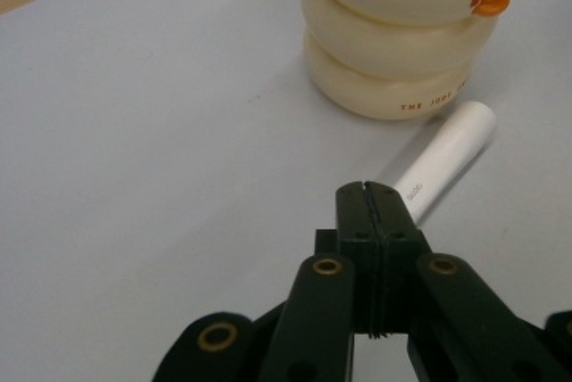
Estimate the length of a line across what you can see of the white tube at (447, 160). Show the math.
Real size ≈ 2.0 cm
Endpoints: (429, 144), (459, 170)
Size in pixels = √((459 - 429)² + (170 - 144)²) = 40 px
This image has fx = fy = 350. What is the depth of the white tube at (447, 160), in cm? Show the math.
Depth = focal length · real size / size in pixels = 350 · 2.0 / 40 = 17.5 cm
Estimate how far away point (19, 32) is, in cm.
23.3
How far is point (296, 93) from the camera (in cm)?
21.7
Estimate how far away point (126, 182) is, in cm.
18.6
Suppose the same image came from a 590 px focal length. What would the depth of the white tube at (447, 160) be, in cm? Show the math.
Depth = focal length · real size / size in pixels = 590 · 2.0 / 40 = 29.5 cm
